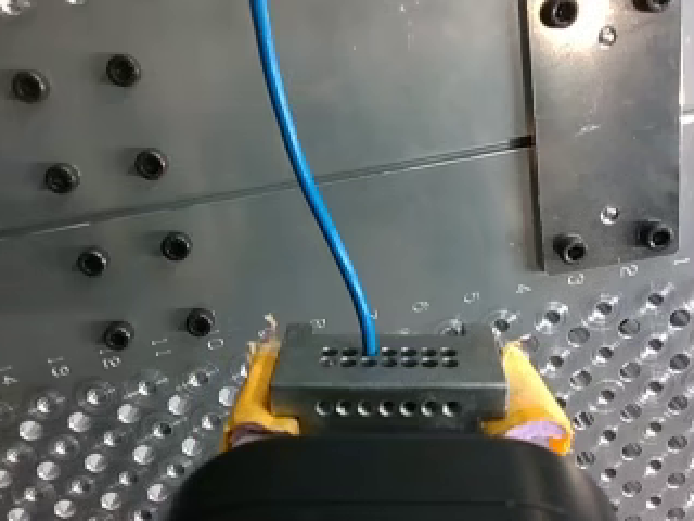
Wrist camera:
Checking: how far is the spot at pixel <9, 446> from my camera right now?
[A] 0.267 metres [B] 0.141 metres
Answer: [A] 0.267 metres
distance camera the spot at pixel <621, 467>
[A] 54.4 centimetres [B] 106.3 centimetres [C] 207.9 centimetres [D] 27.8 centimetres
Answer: [D] 27.8 centimetres
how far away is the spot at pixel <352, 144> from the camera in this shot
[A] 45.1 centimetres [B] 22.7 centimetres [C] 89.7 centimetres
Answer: [B] 22.7 centimetres
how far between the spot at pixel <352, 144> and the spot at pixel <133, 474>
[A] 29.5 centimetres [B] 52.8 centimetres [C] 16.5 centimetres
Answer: [C] 16.5 centimetres
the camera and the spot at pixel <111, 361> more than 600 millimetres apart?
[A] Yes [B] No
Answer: [B] No
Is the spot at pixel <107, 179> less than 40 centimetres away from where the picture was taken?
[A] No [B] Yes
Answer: [B] Yes
